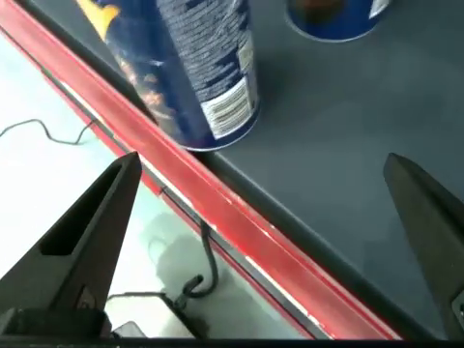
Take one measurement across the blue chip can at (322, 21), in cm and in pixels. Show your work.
Real size ~ 5.6 cm
Opposite edges: (289, 21), (378, 21)
Size in pixels = 378 - 289 = 89 px
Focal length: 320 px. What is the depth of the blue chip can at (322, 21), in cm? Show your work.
Depth = focal length * real size / size in pixels = 320 * 5.6 / 89 = 20.1 cm
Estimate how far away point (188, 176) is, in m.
0.197
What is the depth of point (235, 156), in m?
0.183
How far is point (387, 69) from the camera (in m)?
0.196
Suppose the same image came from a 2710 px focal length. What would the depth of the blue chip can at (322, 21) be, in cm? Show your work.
Depth = focal length * real size / size in pixels = 2710 * 5.6 / 89 = 170.5 cm
